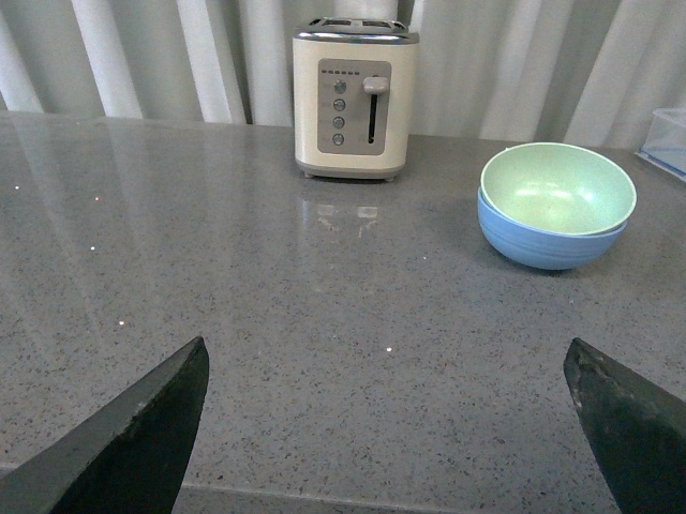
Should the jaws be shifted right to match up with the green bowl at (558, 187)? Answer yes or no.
Yes
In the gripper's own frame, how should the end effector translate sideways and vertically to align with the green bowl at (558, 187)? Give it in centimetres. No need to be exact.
22 cm right; 9 cm down
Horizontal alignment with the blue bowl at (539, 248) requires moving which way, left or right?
Right
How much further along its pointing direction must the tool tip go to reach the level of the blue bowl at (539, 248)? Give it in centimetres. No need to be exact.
About 26 cm
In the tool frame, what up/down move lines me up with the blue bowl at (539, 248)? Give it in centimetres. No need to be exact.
11 cm down
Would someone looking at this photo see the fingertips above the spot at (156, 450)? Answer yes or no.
Yes
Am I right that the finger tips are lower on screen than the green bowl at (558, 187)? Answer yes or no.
Yes
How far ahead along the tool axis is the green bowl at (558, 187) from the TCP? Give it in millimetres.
About 349 mm
